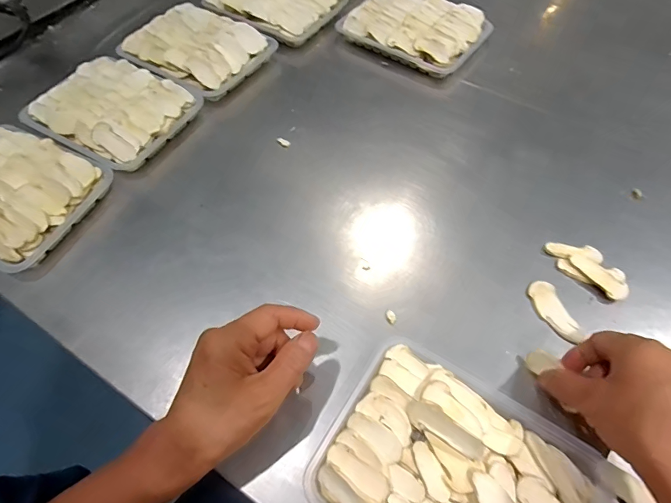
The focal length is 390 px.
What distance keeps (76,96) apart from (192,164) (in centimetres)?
16.0

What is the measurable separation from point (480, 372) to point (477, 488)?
0.34m

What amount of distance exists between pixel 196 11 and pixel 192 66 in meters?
0.10

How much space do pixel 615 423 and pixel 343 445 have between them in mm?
171

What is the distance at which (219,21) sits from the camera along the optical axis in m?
0.51

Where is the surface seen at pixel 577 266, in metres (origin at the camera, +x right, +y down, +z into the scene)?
(0.224, 0.014, 0.360)

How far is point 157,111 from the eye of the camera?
446 mm

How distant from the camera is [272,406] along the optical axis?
25.3 centimetres

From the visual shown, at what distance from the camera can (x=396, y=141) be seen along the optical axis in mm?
525

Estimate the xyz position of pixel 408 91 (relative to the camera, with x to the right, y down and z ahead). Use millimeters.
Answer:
(94, -207, 510)

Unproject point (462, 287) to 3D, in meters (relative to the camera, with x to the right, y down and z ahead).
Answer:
(0.190, 0.054, 0.584)

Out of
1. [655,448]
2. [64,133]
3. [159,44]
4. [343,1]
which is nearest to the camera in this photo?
[655,448]

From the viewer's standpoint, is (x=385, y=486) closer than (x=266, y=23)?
Yes

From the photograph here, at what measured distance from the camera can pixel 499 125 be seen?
0.53m

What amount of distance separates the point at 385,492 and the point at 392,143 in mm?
405

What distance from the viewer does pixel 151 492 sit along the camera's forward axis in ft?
0.79

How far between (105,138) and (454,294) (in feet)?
1.61

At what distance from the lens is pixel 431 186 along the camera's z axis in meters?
0.56

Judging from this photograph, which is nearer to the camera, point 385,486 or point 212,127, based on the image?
point 385,486

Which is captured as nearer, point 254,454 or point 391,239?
point 254,454

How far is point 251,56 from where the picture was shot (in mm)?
507

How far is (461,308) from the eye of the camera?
0.59m

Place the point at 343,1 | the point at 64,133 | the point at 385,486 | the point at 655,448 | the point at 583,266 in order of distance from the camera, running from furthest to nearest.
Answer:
the point at 343,1
the point at 64,133
the point at 583,266
the point at 385,486
the point at 655,448
